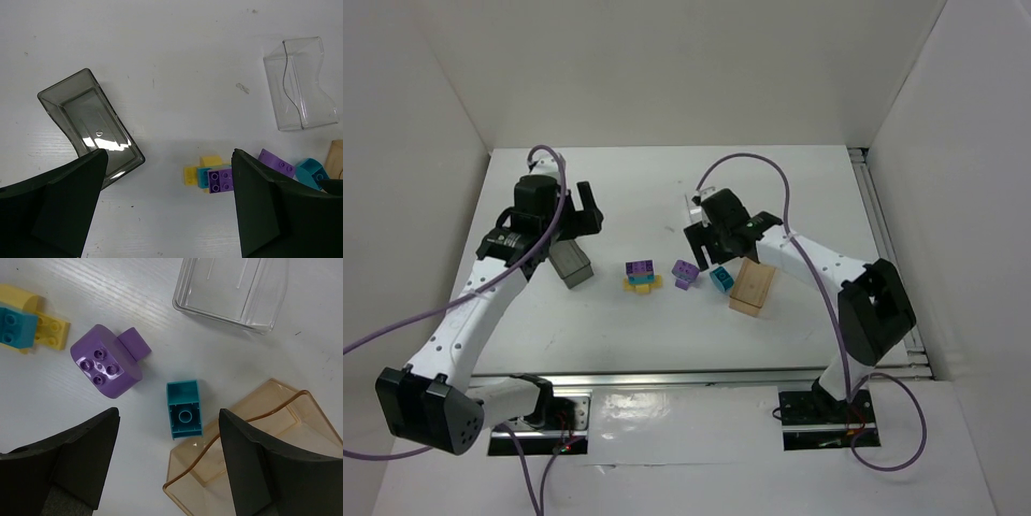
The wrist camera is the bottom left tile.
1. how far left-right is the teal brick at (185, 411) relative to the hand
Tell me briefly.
Just about 1.5 centimeters to the right.
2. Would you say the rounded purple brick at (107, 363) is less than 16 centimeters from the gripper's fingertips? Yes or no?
Yes.
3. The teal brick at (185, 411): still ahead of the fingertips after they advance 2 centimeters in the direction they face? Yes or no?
Yes.
